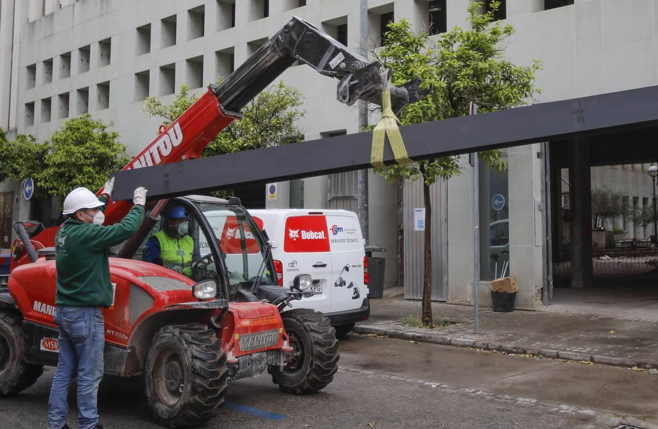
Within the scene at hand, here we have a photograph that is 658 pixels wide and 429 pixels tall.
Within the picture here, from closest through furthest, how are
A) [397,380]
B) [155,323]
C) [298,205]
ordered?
[155,323], [397,380], [298,205]

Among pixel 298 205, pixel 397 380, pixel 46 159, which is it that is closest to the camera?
pixel 397 380

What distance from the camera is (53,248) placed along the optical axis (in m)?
7.06

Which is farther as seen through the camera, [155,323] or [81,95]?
[81,95]

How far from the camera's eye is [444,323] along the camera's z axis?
1233 centimetres

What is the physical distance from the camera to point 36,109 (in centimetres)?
3126

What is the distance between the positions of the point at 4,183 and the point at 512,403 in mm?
32102

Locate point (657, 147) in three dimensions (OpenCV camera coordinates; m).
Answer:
(13.29, -2.71, 26.45)

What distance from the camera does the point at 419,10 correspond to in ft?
56.1

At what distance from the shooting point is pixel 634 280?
20742 mm

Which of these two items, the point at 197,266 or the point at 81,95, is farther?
the point at 81,95

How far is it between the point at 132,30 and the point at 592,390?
76.6 feet

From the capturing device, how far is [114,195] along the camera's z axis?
17.9 feet

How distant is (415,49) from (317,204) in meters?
8.21

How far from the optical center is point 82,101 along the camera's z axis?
2897 centimetres

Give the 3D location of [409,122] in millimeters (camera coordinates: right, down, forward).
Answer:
(1366, -1552, 11060)

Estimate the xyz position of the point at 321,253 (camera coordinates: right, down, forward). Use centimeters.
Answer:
(-11, 60, 1026)

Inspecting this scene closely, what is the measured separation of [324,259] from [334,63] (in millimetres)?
5526

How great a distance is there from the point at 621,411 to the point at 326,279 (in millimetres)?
4912

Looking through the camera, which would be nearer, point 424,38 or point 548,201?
point 424,38

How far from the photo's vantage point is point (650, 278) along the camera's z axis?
22171mm

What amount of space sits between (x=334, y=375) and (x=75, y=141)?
20256 millimetres

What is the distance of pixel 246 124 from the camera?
18.5 m
